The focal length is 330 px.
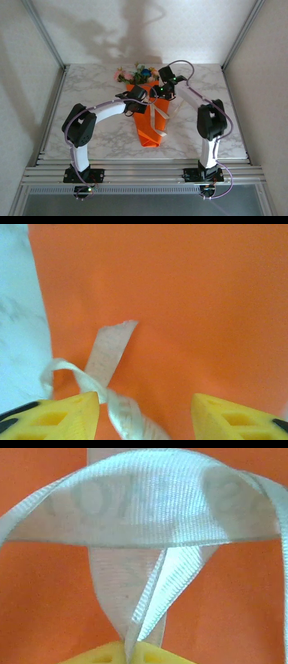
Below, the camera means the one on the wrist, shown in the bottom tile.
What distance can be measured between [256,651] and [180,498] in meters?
0.06

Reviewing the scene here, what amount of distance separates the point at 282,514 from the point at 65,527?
0.188 ft

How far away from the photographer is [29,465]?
10.2cm

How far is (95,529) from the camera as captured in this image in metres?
0.09

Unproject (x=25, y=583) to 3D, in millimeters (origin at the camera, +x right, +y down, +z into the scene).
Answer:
(-37, 8, 100)

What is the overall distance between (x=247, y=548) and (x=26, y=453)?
7.8 cm

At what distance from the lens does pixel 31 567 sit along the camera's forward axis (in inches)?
3.89

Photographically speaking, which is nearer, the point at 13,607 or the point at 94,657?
the point at 94,657

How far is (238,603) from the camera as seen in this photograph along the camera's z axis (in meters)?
0.11

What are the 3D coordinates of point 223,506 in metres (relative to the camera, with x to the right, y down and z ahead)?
(0.022, -0.014, 0.092)

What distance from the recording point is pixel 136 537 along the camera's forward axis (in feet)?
0.30

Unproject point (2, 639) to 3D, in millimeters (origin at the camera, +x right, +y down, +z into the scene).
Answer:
(-46, 27, 103)

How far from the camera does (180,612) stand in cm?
11.1

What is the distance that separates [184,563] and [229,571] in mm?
22

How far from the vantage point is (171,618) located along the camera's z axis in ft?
0.36

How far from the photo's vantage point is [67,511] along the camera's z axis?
0.09 m

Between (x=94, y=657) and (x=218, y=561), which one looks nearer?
(x=94, y=657)

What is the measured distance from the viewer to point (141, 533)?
91 mm

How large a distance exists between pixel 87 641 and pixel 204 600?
0.135ft

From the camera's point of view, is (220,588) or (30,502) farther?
(220,588)
